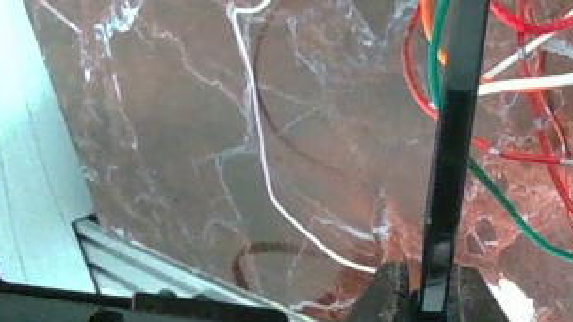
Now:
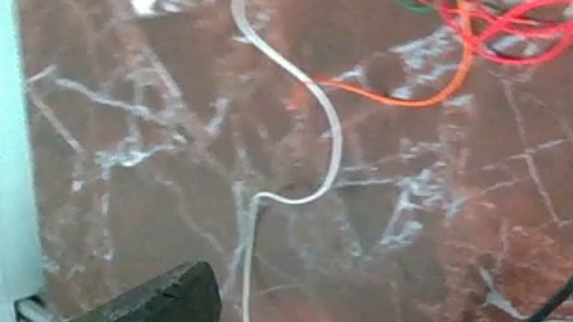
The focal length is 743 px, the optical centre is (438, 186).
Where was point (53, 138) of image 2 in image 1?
[55, 27]
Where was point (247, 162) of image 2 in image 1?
out of view
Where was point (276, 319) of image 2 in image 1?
[303, 159]
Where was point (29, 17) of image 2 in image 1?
out of view
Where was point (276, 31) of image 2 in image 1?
out of view
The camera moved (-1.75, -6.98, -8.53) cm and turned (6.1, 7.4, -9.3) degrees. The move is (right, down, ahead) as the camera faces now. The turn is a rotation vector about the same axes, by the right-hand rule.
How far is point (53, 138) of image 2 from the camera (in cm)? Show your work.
Match in image 1: (55, 27)
Lens distortion: small
Without the rotation = (55, 27) rotated by (-6.1, -7.4, 9.3) degrees = (-38, 28)
Disparity in y = 28 − 138 = -110 px
Pixels from centre = 28 − 186 = -158 px
Depth = (focal length × move down − pixels from centre × move ahead) / disparity = (743 × (-6.98) − (-158) × (-8.53)) / (-110) = (-5186.14 − 1347.74) / (-110) = -6533.88 / (-110) = 59.4 cm
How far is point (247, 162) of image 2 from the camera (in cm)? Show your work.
Match in image 1: out of view, so can't triangulate
Depth ≈ 43.5 cm
